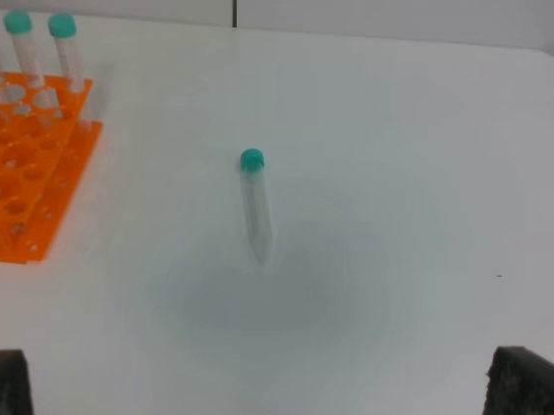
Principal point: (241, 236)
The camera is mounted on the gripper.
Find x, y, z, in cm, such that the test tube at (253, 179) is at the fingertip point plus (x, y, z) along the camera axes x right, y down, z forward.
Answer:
0.8, -7.7, 36.9
